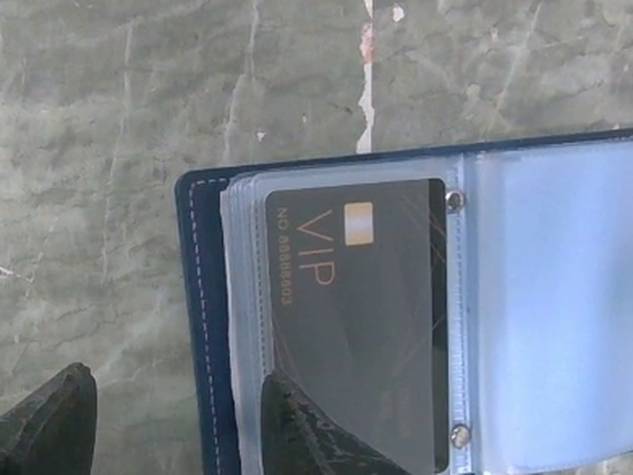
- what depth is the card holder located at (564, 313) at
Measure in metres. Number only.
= 0.218
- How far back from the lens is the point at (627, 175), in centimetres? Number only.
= 22.2
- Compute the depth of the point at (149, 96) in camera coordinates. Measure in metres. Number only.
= 0.180
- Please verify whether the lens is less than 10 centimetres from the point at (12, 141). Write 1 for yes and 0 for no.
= 0
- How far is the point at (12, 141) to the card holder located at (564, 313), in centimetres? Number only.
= 16.3
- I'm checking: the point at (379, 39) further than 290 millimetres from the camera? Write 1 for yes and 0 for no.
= 0
